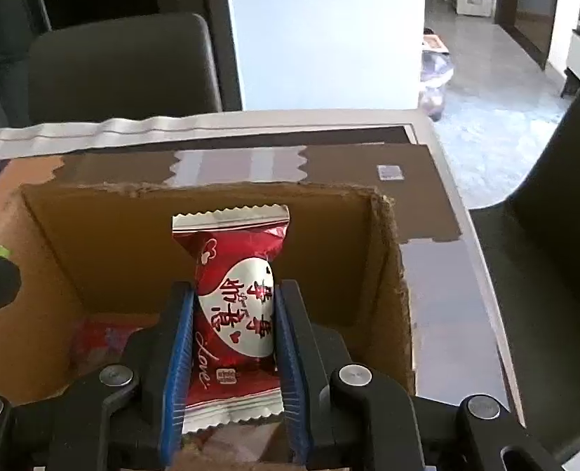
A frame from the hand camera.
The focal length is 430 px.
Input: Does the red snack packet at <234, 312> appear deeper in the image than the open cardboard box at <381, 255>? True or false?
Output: false
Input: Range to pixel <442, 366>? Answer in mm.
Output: 314 mm
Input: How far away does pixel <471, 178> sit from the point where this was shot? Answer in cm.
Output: 160 cm
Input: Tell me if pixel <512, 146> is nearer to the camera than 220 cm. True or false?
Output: true
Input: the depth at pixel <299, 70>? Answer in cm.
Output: 132 cm
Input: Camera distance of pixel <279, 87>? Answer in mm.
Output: 1362 mm
